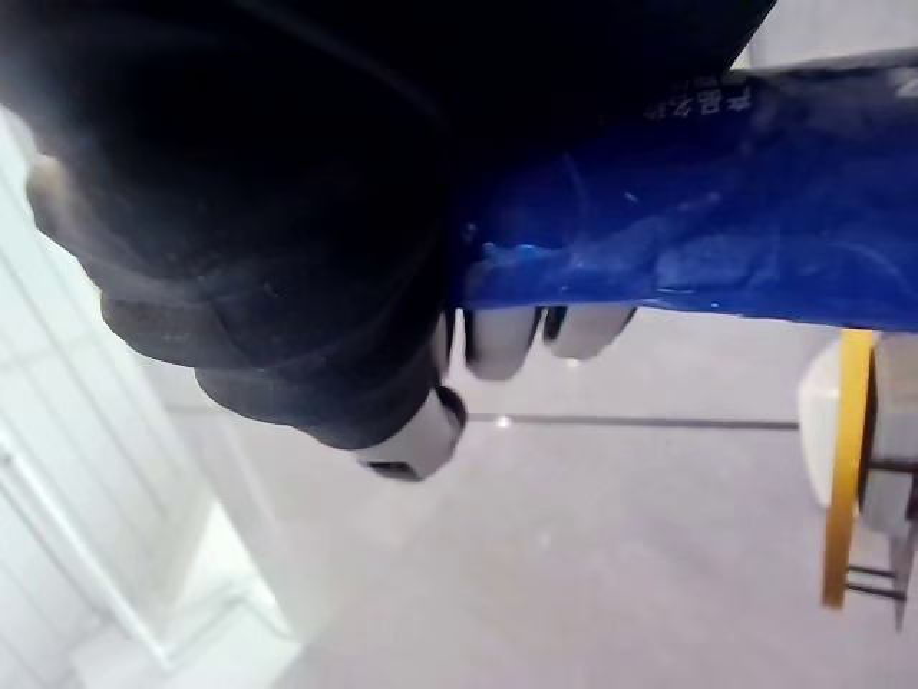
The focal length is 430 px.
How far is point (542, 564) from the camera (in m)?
0.602
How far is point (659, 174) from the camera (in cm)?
7.5
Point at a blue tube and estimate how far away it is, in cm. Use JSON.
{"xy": [750, 194], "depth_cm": 7.1}
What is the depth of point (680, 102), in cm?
7.2
